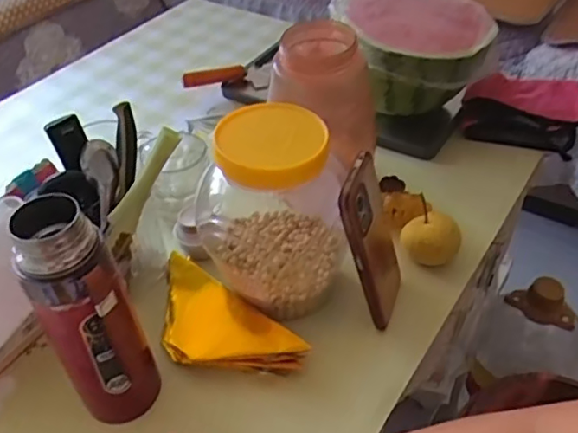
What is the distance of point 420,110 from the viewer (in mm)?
744

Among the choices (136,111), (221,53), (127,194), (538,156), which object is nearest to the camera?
(127,194)

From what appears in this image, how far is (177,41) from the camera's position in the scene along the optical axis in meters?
1.02

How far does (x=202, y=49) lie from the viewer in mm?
992

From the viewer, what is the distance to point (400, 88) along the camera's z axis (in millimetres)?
693

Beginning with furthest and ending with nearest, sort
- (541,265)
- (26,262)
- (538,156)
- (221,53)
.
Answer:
(541,265)
(221,53)
(538,156)
(26,262)

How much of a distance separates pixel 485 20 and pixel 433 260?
34.0 cm

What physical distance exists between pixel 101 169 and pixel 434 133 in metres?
0.43

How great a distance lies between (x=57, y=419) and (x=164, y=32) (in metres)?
0.74

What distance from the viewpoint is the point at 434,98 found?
2.344 feet

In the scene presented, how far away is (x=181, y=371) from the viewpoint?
1.744 ft

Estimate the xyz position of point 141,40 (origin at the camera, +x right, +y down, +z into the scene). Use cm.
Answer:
(-26.7, -31.8, 103.6)

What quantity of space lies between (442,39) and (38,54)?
41.20 inches

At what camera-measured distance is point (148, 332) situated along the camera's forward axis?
648 millimetres

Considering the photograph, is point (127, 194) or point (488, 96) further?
point (488, 96)

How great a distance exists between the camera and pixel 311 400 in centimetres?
50.5

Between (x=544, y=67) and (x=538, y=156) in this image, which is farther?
(x=544, y=67)

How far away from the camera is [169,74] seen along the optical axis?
0.91 meters

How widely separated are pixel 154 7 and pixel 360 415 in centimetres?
140.1

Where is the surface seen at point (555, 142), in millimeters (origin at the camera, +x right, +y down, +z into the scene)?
(347, -96, 746)

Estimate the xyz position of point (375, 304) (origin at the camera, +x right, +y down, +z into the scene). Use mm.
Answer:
(80, 81, 530)

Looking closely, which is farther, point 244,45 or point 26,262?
point 244,45

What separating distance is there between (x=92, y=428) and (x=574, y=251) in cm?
110.3
